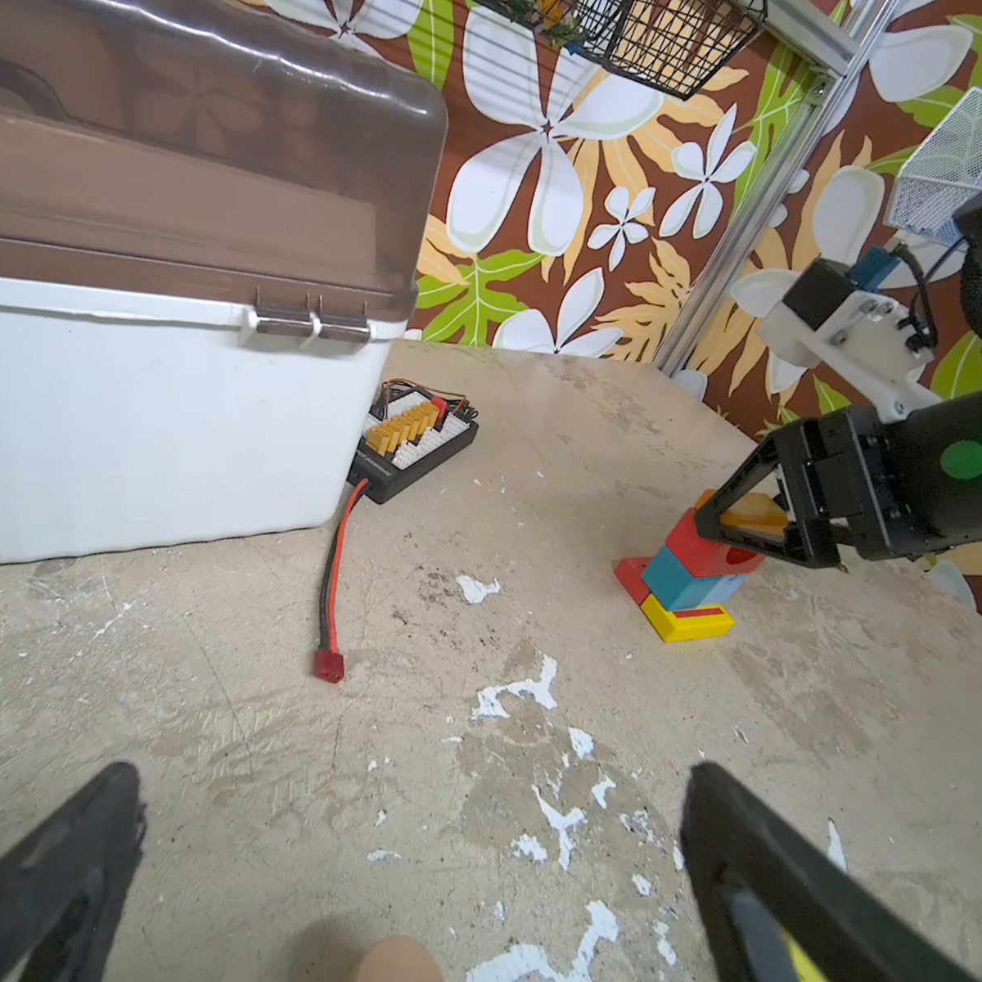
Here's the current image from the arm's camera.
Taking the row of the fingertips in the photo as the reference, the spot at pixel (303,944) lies below it.
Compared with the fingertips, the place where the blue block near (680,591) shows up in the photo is higher.
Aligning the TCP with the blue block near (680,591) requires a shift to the right.
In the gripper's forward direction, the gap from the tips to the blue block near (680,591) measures 22 centimetres.
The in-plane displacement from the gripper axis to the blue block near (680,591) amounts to 17 centimetres to the right and 13 centimetres down.
